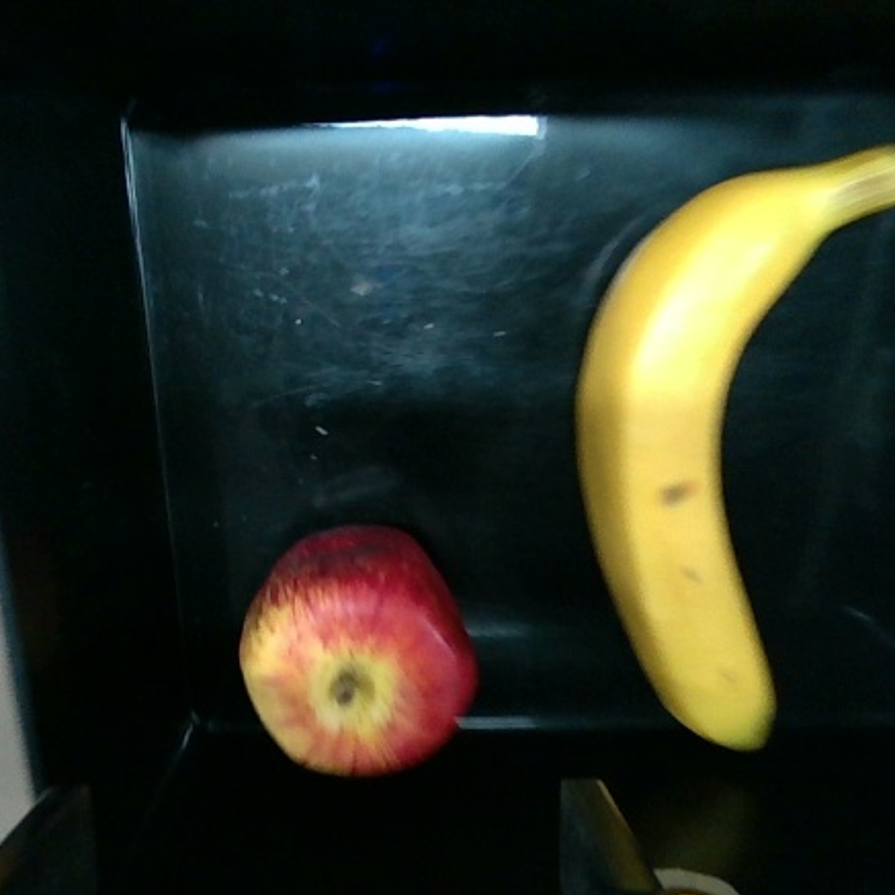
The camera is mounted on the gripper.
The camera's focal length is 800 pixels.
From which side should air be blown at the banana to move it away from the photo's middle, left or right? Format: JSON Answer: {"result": "left"}
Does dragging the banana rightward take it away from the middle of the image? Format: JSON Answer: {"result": "yes"}
